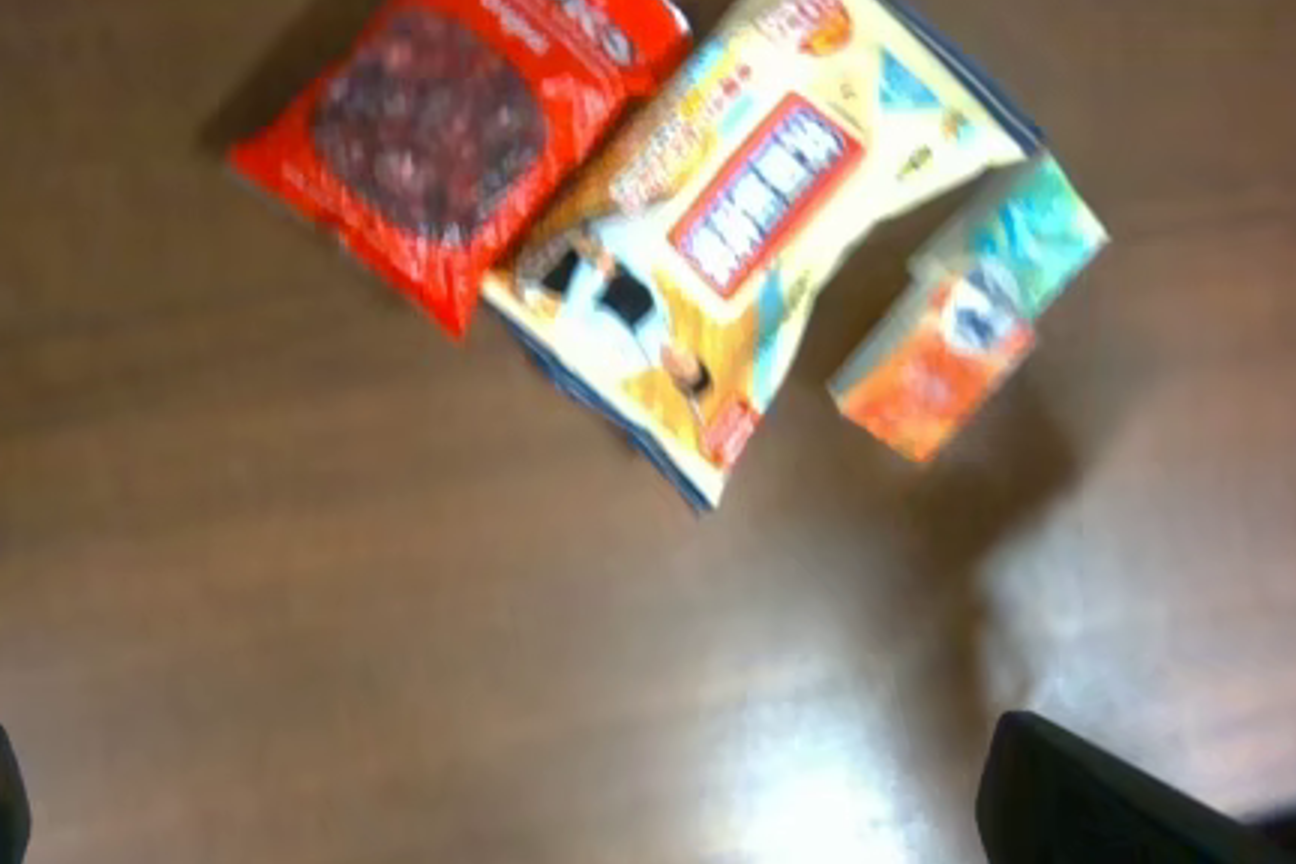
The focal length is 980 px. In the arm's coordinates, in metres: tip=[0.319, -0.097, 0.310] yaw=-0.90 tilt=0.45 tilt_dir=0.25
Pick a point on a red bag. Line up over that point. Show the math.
Red bag: pixel (424, 145)
Spot straight below the gripper: (356, 474)
Error right in the picture ≈ 0.024 m
Error up in the picture ≈ 0.129 m
Picture right, in the arm's axes = (cos(yaw), sin(yaw)) = (cos(-0.90), sin(-0.90)) = (0.622, -0.783)
Picture up, in the arm's axes = (-sin(yaw), cos(yaw)) = (0.783, 0.622)
Move = error right · picture right + error up · picture up = 0.024 · (0.622, -0.783) + 0.129 · (0.783, 0.622) = (0.116, 0.061) m
Target = tip + move = (0.319, -0.097) + (0.116, 0.061) = (0.435, -0.036) m
Distance to move = √(0.116² + 0.061²) = 0.131 m
Lined up before the move (within 0.02 m)? 0.131 ≥ 0.02, so no
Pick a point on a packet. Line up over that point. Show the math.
Packet: pixel (823, 115)
Spot straight below the gripper: (356, 474)
Error right in the picture ≈ 0.184 m
Error up in the picture ≈ 0.149 m
Picture right, in the arm's axes = (cos(yaw), sin(yaw)) = (cos(-0.90), sin(-0.90)) = (0.622, -0.783)
Picture up, in the arm's axes = (-sin(yaw), cos(yaw)) = (0.783, 0.622)
Move = error right · picture right + error up · picture up = 0.184 · (0.622, -0.783) + 0.149 · (0.783, 0.622) = (0.231, -0.051) m
Target = tip + move = (0.319, -0.097) + (0.231, -0.051) = (0.550, -0.148) m
Distance to move = √(0.231² + (-0.051)²) = 0.237 m
Lined up before the move (within 0.02 m)? 0.237 ≥ 0.02, so no
